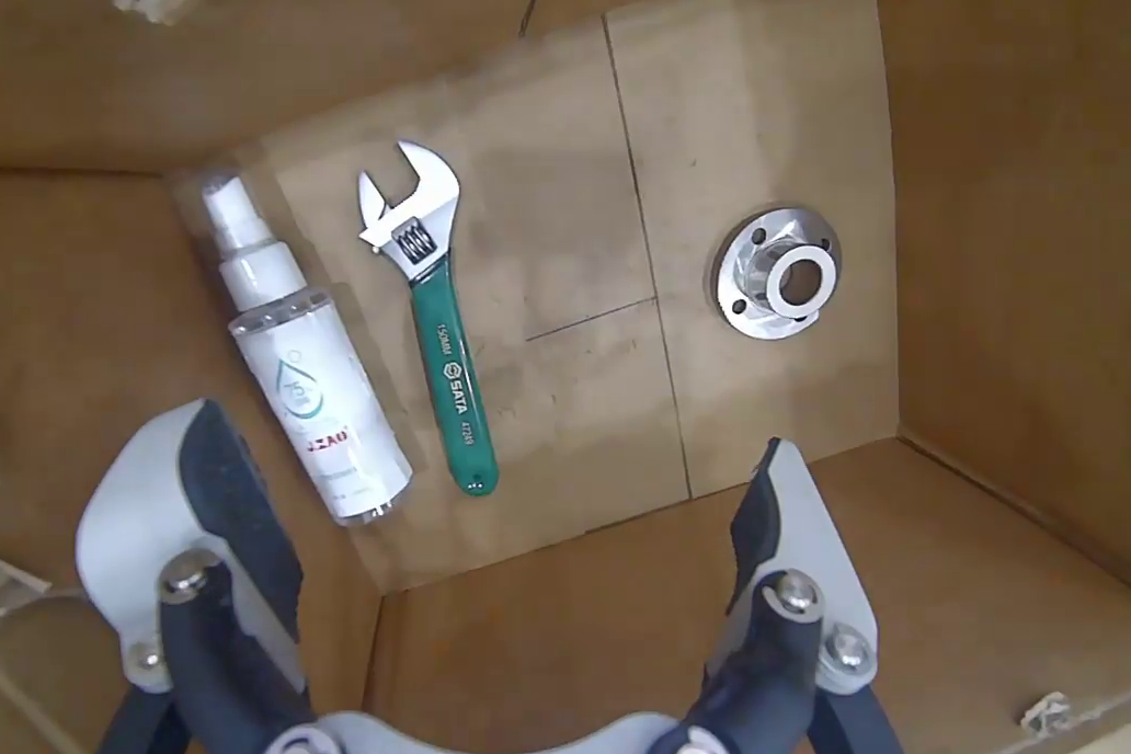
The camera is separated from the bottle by 19.2 cm.
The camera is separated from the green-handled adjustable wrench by 21.2 cm.
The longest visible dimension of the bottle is 15.0 cm.
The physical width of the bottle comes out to 3.8 cm.
